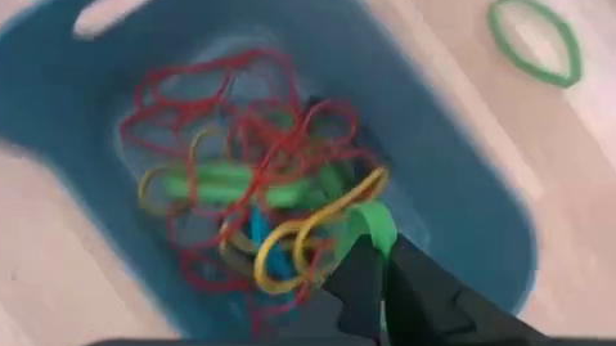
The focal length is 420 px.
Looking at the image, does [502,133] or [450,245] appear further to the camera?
[502,133]

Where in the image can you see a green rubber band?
[369, 227]

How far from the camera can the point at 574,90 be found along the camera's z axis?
0.258m

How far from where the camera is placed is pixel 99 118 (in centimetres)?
21.0

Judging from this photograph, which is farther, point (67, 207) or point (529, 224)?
point (67, 207)

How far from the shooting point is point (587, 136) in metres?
0.255

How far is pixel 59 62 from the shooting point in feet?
0.581

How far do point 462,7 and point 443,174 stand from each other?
12.9 centimetres

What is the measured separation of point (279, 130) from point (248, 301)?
0.295 feet

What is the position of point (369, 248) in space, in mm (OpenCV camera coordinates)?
(14, 17, 93)

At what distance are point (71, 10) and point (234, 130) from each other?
0.087m

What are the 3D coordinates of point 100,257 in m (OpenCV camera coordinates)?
(-0.107, 0.044, 0.220)

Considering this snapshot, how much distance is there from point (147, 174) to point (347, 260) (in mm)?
165

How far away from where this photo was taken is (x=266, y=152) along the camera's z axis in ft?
0.682

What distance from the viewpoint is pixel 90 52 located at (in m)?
0.187

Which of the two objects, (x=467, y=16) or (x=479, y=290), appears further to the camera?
(x=467, y=16)

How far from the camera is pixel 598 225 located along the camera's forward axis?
0.247 meters

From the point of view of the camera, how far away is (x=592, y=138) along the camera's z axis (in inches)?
10.03
